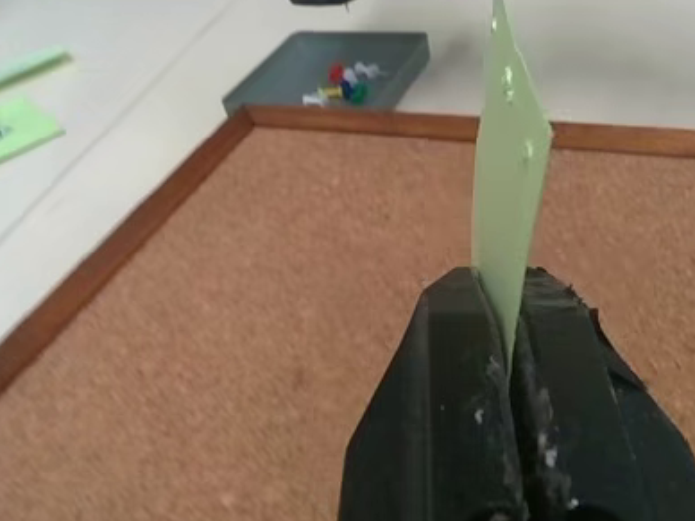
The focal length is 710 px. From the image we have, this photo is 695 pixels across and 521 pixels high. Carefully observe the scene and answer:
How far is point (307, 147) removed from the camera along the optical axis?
1.061ft

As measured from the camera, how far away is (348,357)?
221mm

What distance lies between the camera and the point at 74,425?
0.227 metres

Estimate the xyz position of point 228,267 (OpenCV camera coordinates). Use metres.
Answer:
(-0.043, 0.002, 0.269)

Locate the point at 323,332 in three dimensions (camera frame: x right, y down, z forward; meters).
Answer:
(-0.007, 0.023, 0.232)

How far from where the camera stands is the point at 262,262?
26.7 cm

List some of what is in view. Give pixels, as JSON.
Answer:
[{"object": "green note", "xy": [507, 136]}]

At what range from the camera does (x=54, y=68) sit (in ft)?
1.653

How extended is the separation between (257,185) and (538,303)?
0.242 m

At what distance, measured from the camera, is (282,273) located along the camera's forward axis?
260 millimetres

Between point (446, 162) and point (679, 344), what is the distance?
127 mm

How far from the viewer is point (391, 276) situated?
9.63 inches

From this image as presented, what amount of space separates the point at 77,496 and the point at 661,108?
0.272 meters

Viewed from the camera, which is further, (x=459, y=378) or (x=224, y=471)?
(x=224, y=471)

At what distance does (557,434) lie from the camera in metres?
0.060

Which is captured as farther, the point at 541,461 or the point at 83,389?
the point at 83,389

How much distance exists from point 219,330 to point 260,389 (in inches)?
1.32

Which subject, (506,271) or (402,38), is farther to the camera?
(402,38)
